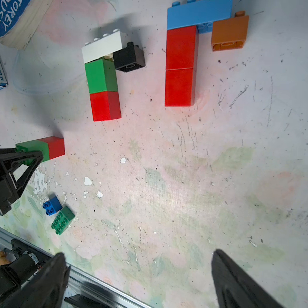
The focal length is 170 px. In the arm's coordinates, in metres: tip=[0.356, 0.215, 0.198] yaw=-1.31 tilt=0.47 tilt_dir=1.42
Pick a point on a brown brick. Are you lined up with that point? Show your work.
Brown brick: pixel (230, 34)
Going straight down, the gripper lands at: (189, 161)
Offset right in the image ≈ 0.033 m
Offset up in the image ≈ 0.140 m
Image right, in the arm's axes = (cos(yaw), sin(yaw)) = (cos(-1.31), sin(-1.31)) = (0.258, -0.966)
Image up, in the arm's axes = (-sin(yaw), cos(yaw)) = (0.966, 0.258)
Move = offset right * image right + offset up * image up = 0.033 * (0.258, -0.966) + 0.140 * (0.966, 0.258) = (0.144, 0.004) m
New position = tip + move = (0.356, 0.215) + (0.144, 0.004) = (0.500, 0.219) m
Length of the move = sqrt(0.144^2 + 0.004^2) = 0.144 m
Lined up (within 0.02 m)? 0.144 >= 0.02, so no
